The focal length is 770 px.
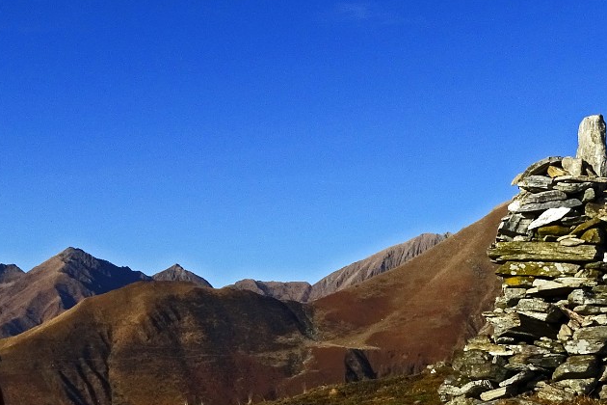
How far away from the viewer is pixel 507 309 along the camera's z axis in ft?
57.3

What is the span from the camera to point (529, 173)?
18.4 meters

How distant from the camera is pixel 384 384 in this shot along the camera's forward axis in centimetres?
2357

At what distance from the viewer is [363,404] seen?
67.1 feet

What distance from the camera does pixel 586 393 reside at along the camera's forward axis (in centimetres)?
1503

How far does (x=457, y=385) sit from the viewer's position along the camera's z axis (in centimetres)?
1665

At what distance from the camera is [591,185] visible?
58.2 ft

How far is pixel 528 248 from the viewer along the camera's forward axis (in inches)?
688

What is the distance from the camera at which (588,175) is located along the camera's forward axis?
18250 mm

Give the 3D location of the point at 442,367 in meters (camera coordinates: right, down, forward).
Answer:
(4.29, 5.10, 22.95)
